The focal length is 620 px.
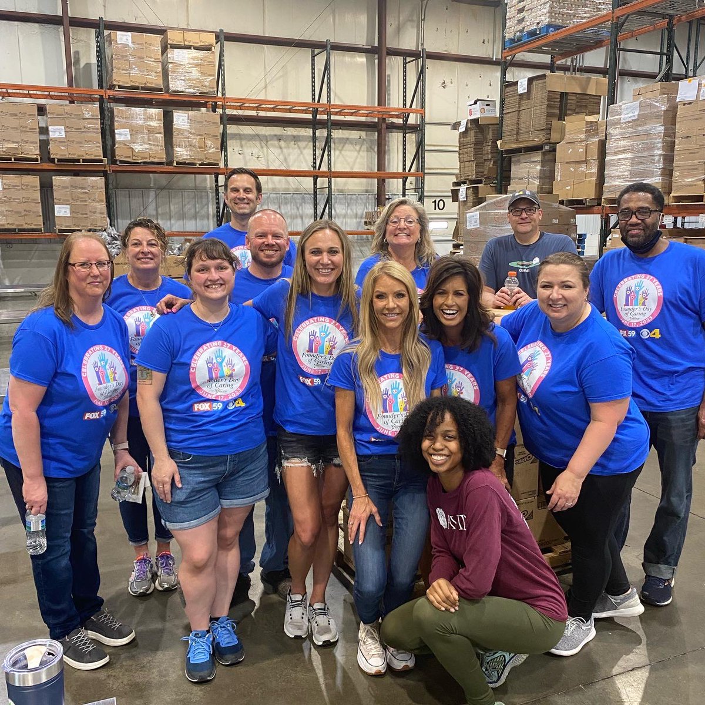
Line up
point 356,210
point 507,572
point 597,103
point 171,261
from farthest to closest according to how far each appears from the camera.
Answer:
point 356,210 → point 171,261 → point 597,103 → point 507,572

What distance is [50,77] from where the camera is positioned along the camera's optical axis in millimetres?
8773

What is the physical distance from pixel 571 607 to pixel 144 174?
871 cm

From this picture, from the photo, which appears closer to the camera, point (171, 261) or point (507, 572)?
point (507, 572)

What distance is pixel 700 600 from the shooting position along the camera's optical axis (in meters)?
3.01

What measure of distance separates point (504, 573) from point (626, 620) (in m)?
1.06

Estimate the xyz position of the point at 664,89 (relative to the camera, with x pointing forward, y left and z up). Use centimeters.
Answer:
(527, -264, 223)

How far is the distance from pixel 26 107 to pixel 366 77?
17.5 feet

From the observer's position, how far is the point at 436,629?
2.09 metres

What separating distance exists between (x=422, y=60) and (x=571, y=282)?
9.15 metres

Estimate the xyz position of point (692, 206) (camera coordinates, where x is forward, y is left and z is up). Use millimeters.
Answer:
(5227, -2857, 1227)

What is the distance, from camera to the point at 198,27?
30.6ft

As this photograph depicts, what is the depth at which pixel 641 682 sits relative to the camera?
2.44 meters

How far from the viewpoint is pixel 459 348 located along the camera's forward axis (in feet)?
8.23

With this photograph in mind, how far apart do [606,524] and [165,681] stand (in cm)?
185

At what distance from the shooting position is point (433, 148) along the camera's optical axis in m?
11.0

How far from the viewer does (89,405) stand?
89.9 inches

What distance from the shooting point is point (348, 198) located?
10.6m

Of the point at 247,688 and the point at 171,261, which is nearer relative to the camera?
the point at 247,688

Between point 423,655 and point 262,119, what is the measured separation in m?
8.94

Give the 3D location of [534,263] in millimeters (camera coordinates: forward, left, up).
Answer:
(3482, -1022, 499)

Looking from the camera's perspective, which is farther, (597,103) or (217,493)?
(597,103)

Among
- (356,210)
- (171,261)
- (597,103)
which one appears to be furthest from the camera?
(356,210)
